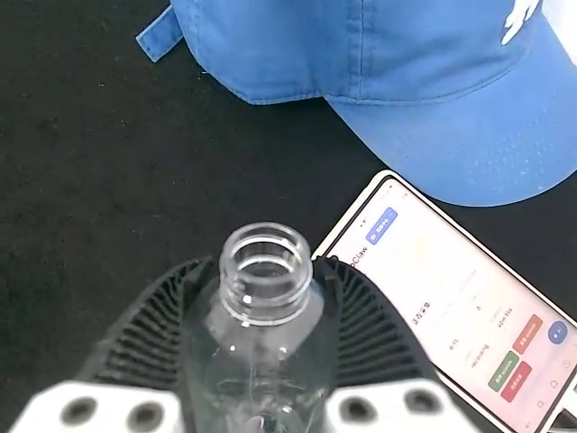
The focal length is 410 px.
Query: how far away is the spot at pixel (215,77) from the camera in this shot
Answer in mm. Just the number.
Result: 229
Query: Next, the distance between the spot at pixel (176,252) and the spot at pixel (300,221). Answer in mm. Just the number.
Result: 73
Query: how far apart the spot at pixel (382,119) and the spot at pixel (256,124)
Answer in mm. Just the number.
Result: 74
